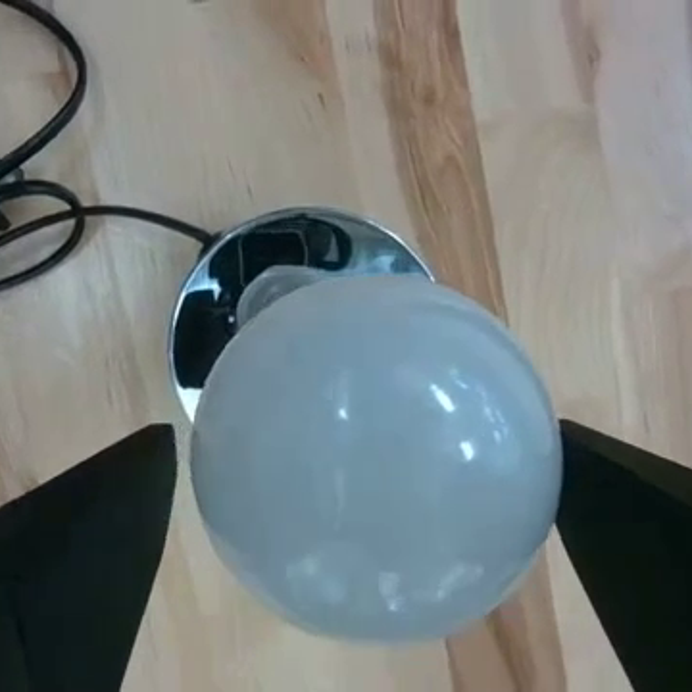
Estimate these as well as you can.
Operator: How far from the tips of my gripper is the bulb? Tell me briefly.
Robot: The bulb lies roughly 1.0 inches from the fingertips.
